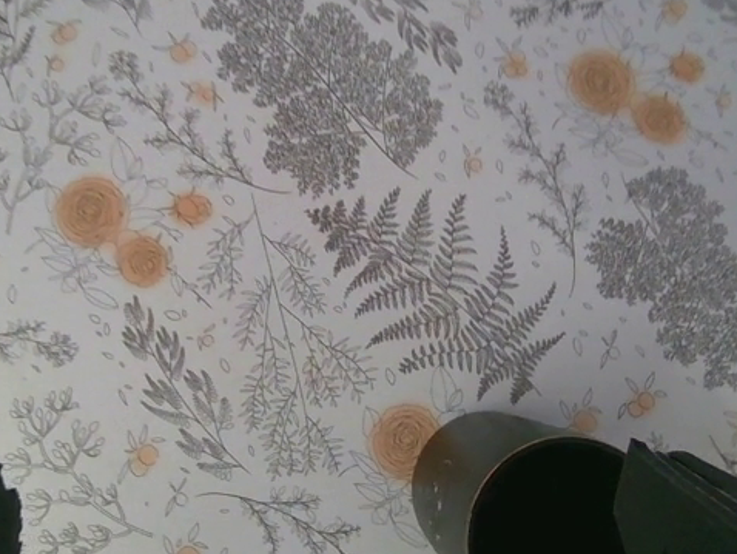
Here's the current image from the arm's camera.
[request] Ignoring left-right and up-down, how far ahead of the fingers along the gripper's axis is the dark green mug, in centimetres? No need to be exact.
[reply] 18 centimeters along the approach axis.
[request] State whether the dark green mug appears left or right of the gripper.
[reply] Looks like right.
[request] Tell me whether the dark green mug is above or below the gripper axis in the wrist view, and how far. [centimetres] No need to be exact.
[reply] 20 centimeters down in the tool frame.
